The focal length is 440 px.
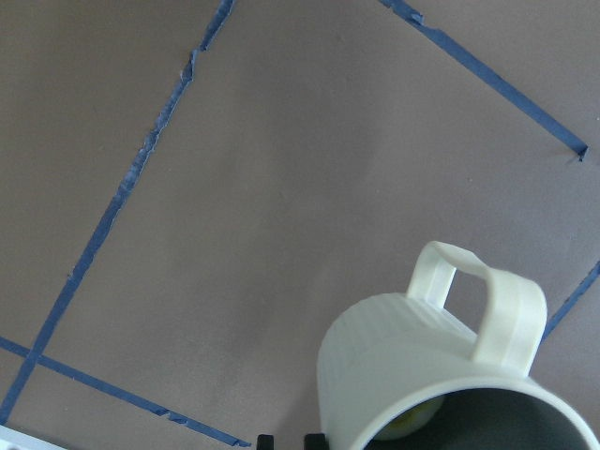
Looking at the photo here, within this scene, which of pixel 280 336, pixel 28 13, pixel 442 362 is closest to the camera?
pixel 442 362

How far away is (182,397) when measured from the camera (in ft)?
1.304

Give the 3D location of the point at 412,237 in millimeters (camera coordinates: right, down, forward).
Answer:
(97, 9, 375)

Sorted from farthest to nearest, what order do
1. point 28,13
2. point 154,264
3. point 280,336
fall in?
point 280,336 → point 154,264 → point 28,13

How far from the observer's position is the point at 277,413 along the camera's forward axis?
414 millimetres

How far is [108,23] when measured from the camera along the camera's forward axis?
0.992 ft

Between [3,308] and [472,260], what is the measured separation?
1.187 feet

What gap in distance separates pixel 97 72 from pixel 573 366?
503 mm

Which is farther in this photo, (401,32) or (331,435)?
(401,32)

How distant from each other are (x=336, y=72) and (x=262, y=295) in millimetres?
191

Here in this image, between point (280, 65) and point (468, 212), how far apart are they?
19.7 centimetres

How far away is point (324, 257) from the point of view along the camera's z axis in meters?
0.371

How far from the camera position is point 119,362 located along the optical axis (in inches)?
14.97

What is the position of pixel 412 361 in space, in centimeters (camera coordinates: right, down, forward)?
(3.8, 4.5, 14.8)

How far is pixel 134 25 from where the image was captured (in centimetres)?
30.4

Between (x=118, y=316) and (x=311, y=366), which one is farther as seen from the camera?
(x=311, y=366)

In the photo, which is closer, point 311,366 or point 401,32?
point 401,32

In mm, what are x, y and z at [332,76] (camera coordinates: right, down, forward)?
(24, -114, 328)

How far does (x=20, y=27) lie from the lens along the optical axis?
297mm

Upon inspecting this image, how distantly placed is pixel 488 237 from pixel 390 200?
9.8 centimetres

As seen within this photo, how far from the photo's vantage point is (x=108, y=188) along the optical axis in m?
0.336

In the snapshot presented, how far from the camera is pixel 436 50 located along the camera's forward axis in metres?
0.330

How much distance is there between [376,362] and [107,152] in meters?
0.264
